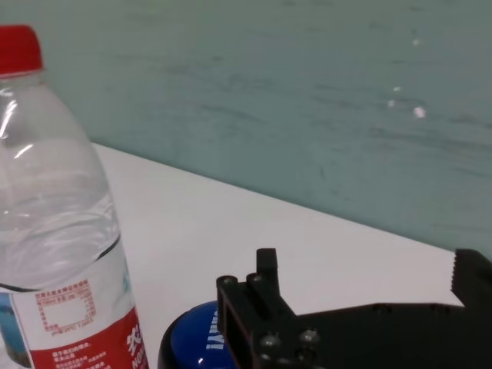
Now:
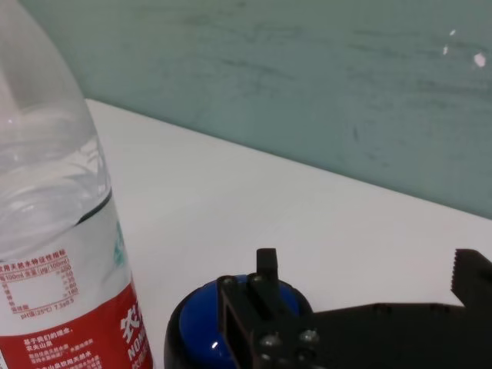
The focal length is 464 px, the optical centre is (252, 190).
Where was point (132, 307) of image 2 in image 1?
[135, 326]
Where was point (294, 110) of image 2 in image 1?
[266, 151]
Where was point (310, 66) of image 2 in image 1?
[280, 113]
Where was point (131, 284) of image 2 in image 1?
[134, 308]
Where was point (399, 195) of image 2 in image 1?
[360, 226]
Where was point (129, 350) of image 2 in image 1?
[133, 362]
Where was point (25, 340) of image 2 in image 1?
[54, 353]
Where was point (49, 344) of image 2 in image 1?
[72, 355]
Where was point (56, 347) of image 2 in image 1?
[77, 359]
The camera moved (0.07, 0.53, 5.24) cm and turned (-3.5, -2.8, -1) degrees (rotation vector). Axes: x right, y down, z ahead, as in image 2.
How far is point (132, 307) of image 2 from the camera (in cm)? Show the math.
Match in image 1: (135, 326)
Lens distortion: small
Without the rotation = (135, 326) rotated by (3.5, 2.8, 1) degrees = (158, 293)
Disparity in x = 158 - 132 = 26 px
Pixels from centre = 158 - 252 = -94 px
Depth = (focal length * move right - pixels from centre * move ahead) / disparity = (464 * 0.07 - (-94) * 5.24) / 26 = (32.48 - (-492.56)) / 26 = 525.04 / 26 = 20.2 cm
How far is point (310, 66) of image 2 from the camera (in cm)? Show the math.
Match in image 1: (280, 113)
Lens distortion: small
Without the rotation = (280, 113) rotated by (3.5, 2.8, 1) degrees = (305, 84)
Disparity in y = 84 - 66 = 18 px
Pixels from centre = 84 - 190 = -106 px
Depth = (focal length * move down - pixels from centre * move ahead) / disparity = (464 * 0.53 - (-106) * 5.24) / 18 = (245.92 - (-555.44)) / 18 = 801.36 / 18 = 44.5 cm
